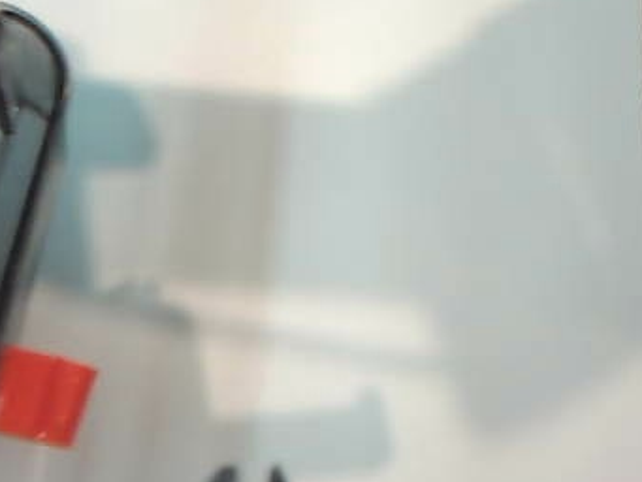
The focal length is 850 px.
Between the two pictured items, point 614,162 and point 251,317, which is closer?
point 251,317

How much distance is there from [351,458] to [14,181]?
0.407 ft

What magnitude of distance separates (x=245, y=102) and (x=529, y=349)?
11.8cm

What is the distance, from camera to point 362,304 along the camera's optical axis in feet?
0.852

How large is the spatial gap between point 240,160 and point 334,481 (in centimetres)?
9.7

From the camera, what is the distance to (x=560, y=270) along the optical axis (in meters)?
0.277

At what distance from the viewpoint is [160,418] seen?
23.9 centimetres

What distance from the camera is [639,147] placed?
11.70 inches

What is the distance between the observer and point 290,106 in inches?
10.74

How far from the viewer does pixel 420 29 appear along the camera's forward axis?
0.956 feet

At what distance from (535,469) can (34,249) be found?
6.18 inches

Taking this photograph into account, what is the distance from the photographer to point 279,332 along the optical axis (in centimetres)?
25.2

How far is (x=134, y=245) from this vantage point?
0.820 feet

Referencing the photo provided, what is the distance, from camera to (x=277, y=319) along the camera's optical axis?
0.253 m

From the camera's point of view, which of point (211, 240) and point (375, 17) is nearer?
point (211, 240)

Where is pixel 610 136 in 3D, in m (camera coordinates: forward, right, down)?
(0.296, 0.101, -0.037)

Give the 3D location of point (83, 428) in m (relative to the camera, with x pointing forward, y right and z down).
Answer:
(0.234, -0.063, 0.049)

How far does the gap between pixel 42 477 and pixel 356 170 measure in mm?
125

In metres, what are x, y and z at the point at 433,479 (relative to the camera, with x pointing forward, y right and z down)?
(0.250, 0.032, 0.067)

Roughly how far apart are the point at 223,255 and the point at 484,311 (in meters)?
0.083

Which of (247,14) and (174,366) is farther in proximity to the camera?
(247,14)
